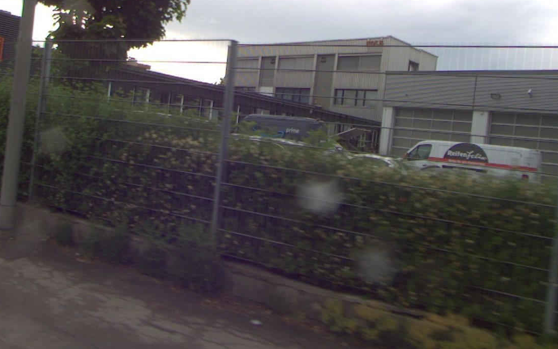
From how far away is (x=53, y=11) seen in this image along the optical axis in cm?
781

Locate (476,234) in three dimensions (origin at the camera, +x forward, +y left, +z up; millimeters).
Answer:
(3770, -1350, -391)

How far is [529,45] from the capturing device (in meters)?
3.53

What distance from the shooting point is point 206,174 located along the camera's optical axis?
15.0 feet

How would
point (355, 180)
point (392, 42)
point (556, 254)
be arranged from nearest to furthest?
point (556, 254) → point (392, 42) → point (355, 180)

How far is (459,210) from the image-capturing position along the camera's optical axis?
3.83 metres

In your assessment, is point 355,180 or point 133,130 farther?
point 133,130

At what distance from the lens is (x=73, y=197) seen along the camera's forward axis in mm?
5282

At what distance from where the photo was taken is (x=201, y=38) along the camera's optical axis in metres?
4.47

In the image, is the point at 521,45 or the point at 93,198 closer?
the point at 521,45

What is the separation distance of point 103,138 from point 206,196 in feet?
4.30

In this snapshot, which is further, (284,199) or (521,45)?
(284,199)

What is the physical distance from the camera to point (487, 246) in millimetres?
3736

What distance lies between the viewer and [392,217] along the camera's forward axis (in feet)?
13.1

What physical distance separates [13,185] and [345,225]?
364cm

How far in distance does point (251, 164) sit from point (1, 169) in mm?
3328

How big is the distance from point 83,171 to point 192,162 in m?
1.39

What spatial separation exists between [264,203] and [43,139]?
9.33 ft

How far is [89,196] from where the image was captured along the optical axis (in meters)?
5.20

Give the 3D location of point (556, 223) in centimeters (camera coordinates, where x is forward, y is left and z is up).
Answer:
(358, -177, -30)

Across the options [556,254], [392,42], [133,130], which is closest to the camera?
[556,254]

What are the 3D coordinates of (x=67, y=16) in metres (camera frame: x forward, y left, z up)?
(7.88, 3.56, 2.56)

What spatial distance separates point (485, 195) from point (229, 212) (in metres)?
2.05
